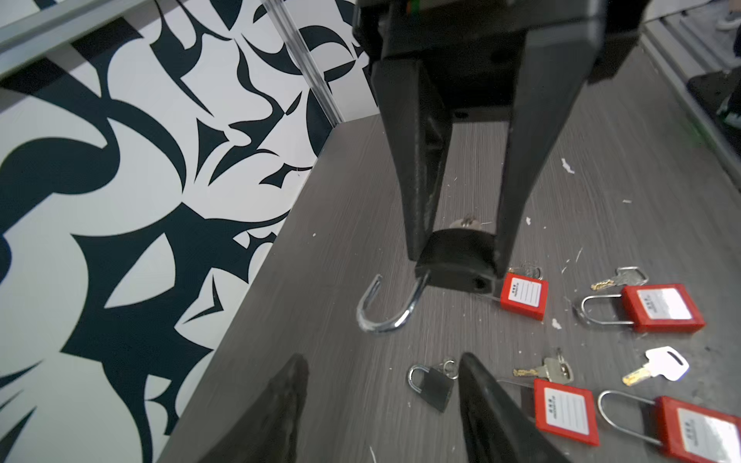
left/right shift for the small black padlock @ <433, 389>	6.2 cm to the right.
vertical end effector jog to the small black padlock @ <433, 389> in wrist frame	20.1 cm down.
required lateral move for the key @ <667, 364>	Right.
the red padlock @ <660, 306> side-to-side offset relative to the gripper	27.0 cm to the right.
